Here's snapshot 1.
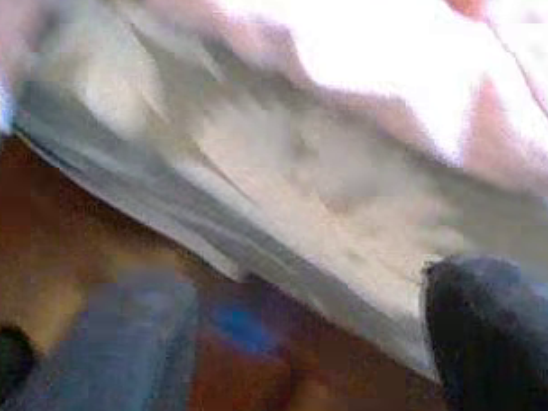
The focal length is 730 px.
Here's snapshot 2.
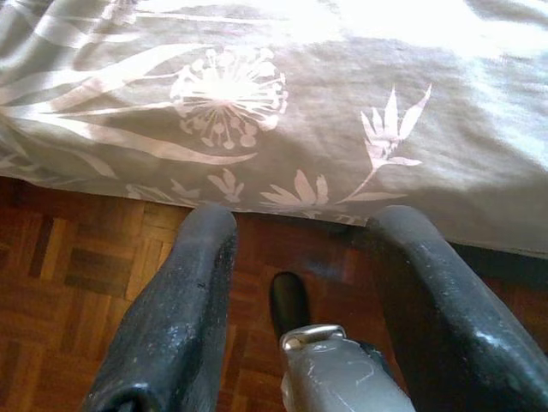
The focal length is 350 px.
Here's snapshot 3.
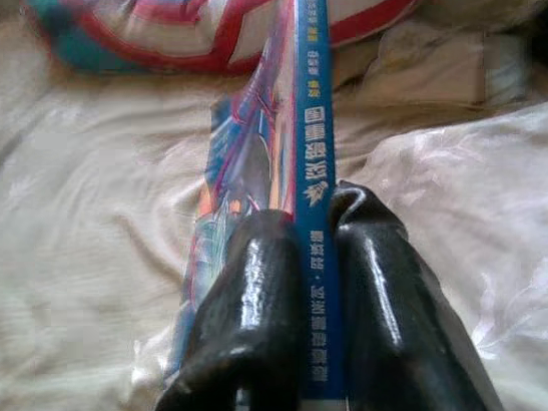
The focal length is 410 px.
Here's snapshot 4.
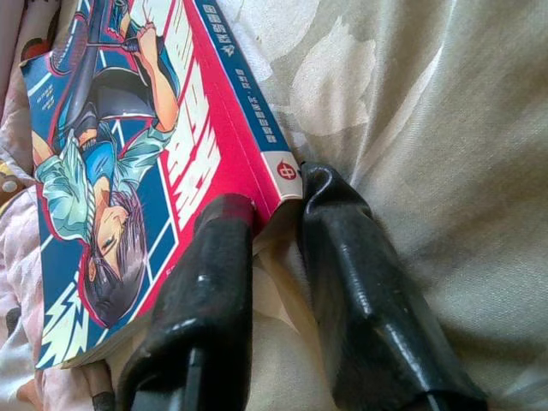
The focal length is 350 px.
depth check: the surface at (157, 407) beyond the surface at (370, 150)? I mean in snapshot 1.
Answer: no
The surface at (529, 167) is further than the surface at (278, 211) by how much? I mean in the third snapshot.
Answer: approx. 0.345 m
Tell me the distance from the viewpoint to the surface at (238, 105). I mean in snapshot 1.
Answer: approx. 0.277 m
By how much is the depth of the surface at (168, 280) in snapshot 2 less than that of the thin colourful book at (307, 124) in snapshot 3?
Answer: 0.029 m
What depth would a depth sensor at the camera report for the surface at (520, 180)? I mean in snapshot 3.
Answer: approx. 0.417 m
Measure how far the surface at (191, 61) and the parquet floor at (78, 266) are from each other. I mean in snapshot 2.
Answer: approx. 0.635 m
